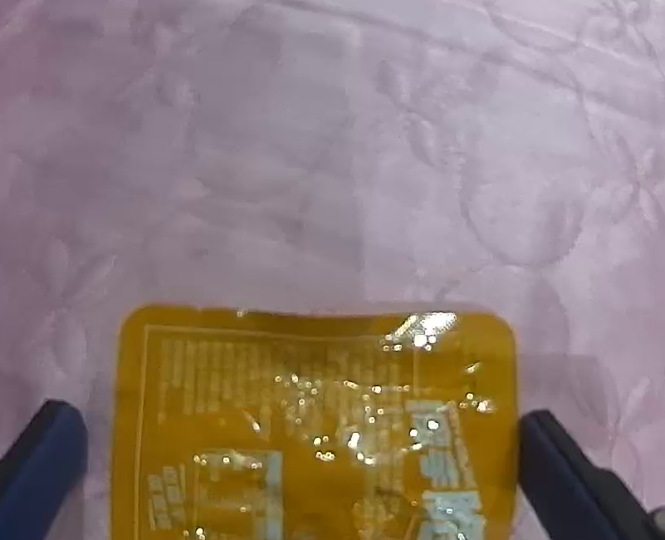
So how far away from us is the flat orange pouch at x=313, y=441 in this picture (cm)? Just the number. 10.5
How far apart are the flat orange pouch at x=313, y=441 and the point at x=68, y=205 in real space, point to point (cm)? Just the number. 8.4
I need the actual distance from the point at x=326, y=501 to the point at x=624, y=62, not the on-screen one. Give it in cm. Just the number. 16.5
